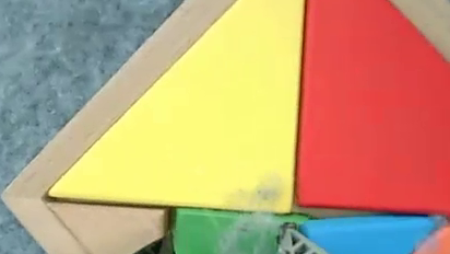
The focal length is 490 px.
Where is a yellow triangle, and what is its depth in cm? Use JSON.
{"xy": [206, 141], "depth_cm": 12.7}
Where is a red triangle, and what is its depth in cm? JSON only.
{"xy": [401, 136], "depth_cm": 11.8}
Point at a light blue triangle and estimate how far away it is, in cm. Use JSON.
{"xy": [371, 245], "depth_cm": 12.0}
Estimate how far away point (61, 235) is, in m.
0.141
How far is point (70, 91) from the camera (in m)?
0.144
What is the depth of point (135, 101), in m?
0.131
